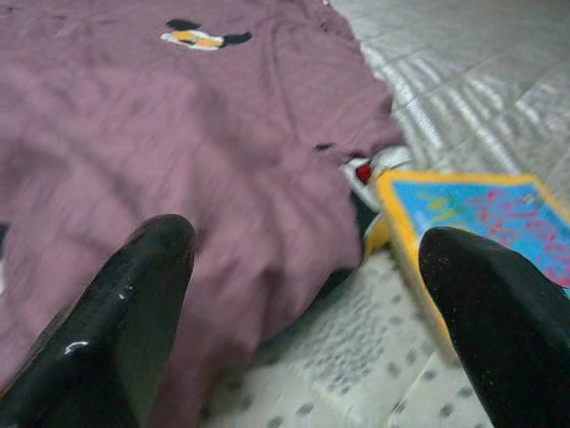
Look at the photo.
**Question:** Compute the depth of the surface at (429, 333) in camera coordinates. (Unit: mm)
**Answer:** Roughly 233 millimeters.

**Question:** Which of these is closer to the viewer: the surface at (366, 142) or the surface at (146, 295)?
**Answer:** The surface at (146, 295), it seems.

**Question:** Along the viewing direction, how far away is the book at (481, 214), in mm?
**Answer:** Roughly 311 millimeters.

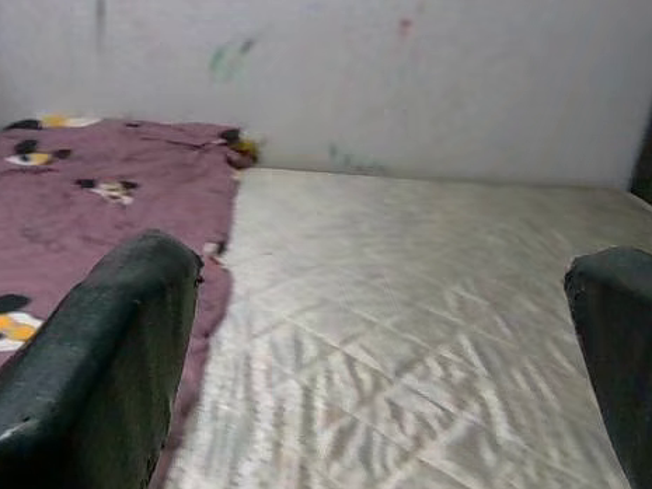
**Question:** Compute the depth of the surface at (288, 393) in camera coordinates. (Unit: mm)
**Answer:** Roughly 720 millimeters.

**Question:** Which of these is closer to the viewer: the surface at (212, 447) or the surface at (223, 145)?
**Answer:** The surface at (212, 447), it seems.

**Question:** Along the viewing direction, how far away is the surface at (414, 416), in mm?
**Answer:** Roughly 700 millimeters.

